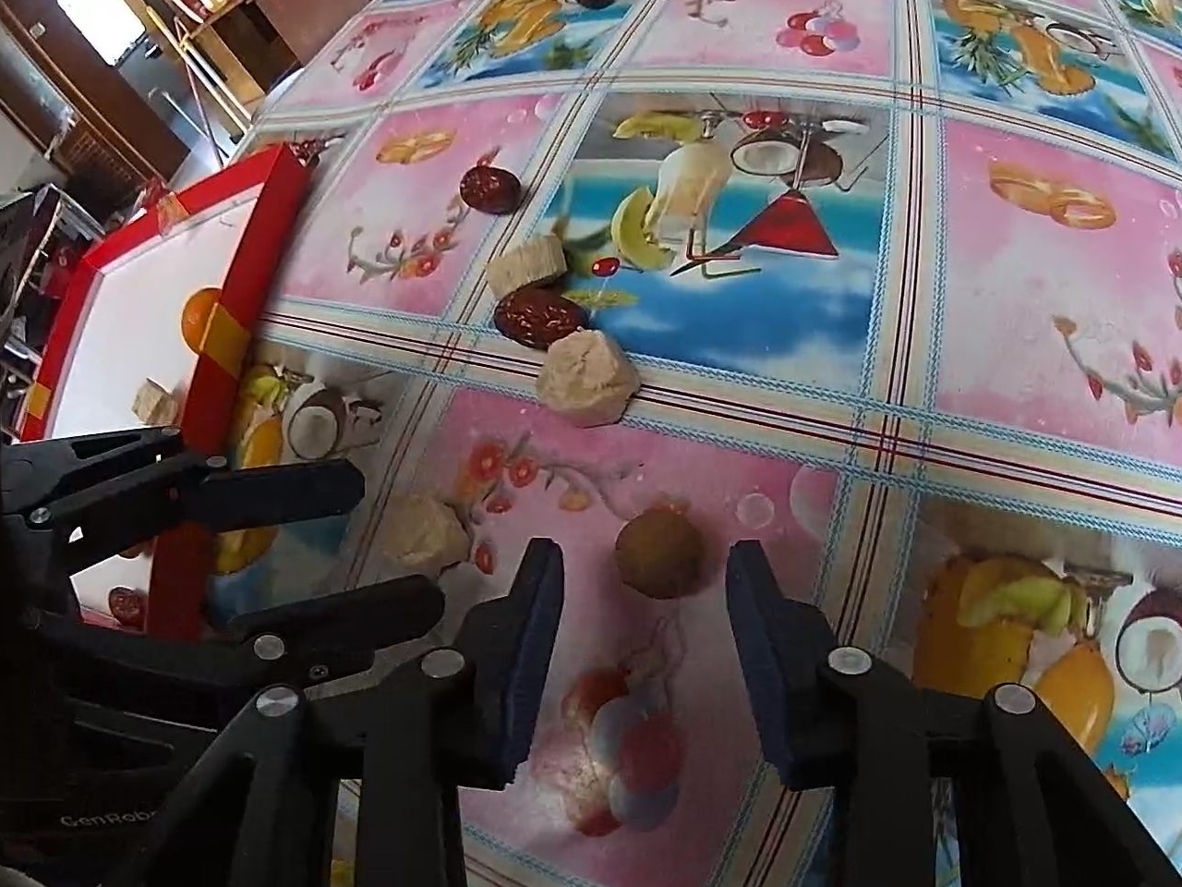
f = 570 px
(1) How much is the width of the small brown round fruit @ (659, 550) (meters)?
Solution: 0.02 m
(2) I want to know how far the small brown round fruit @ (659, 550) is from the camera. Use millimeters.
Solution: 128 mm
